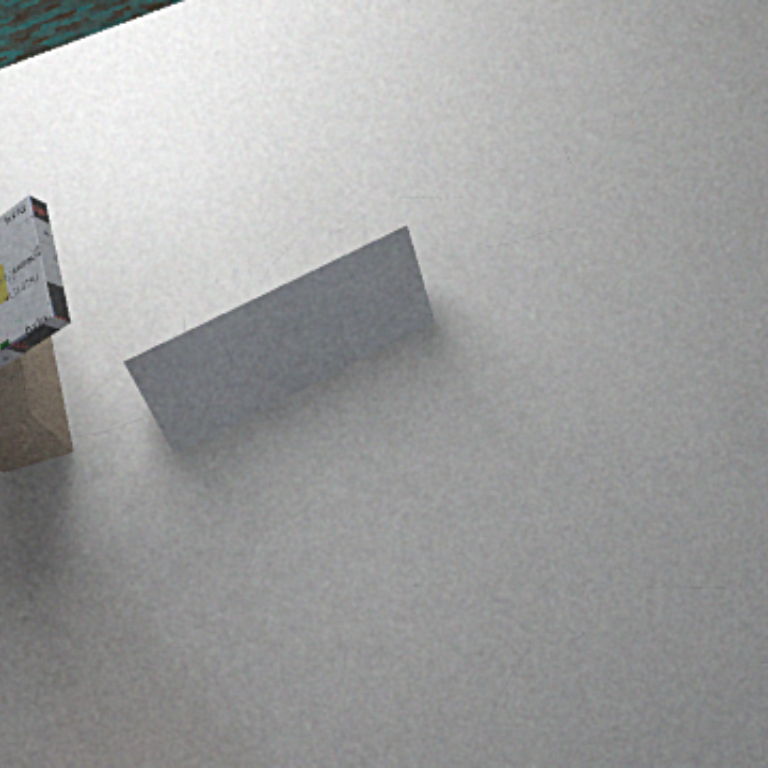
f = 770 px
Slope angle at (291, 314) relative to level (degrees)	51 deg
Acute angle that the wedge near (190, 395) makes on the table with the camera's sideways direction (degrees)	30 deg
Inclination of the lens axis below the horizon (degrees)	68 deg
